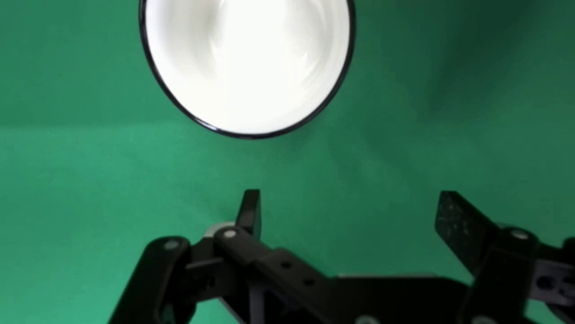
**Question:** the depth at the surface at (x=19, y=294)? No need to be exact.
**Answer:** 35 centimeters

**Question:** Is the surface at (x=562, y=171) or the surface at (x=35, y=233) the nearer one?
**Answer:** The surface at (x=562, y=171)

**Question:** What's the camera depth reading for the surface at (x=138, y=181)? No need to be exact.
**Answer:** 28 centimeters

